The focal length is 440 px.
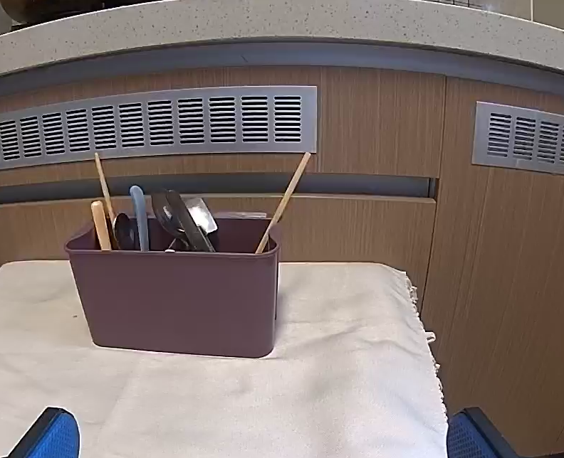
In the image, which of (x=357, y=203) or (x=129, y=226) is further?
(x=357, y=203)

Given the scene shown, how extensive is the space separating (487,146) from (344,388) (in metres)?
0.353

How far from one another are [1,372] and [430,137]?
1.746ft

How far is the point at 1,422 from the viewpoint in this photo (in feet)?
0.922

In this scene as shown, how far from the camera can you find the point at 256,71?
483 millimetres

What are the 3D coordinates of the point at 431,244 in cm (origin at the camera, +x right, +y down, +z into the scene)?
(19.3, 1.7, 54.7)

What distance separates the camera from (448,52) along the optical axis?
1.513 feet

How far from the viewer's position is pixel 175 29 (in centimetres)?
44.5

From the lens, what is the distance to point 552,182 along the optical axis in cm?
50.8

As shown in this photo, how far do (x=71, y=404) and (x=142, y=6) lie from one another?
1.370ft

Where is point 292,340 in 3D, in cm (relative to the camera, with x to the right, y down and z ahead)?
(1.0, 10.4, 40.3)

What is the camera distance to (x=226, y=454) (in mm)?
273

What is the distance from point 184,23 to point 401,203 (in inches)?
13.13

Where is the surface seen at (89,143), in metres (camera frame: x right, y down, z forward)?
(-0.243, -0.115, 0.516)

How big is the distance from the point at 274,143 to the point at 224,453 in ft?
1.150

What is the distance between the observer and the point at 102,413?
1.001 ft

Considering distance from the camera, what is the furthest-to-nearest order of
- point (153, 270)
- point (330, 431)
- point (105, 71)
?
1. point (105, 71)
2. point (153, 270)
3. point (330, 431)

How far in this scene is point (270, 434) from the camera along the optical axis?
292mm

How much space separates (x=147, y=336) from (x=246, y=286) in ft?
0.358

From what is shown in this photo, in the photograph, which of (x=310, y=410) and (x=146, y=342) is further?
(x=146, y=342)

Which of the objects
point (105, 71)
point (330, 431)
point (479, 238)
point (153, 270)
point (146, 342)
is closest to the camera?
point (330, 431)

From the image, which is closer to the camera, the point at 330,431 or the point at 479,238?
the point at 330,431

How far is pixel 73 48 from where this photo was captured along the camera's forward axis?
0.450m
